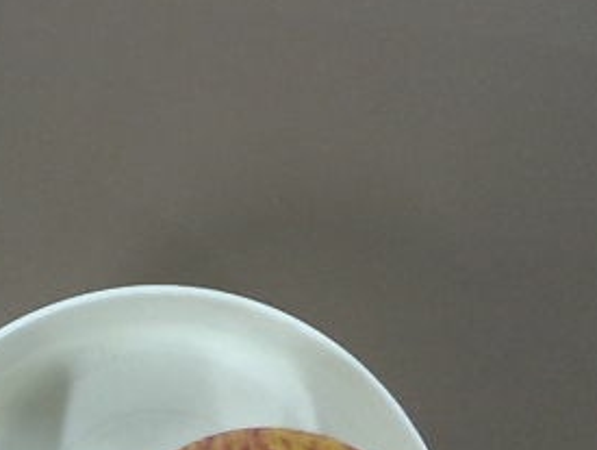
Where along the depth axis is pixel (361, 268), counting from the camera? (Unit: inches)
9.8 inches.
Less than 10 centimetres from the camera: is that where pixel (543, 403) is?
No.
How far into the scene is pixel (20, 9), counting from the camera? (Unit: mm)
242 millimetres.
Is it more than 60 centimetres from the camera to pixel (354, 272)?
No.
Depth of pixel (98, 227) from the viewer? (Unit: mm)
242 millimetres.
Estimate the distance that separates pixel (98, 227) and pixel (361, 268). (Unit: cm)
6.4 centimetres.
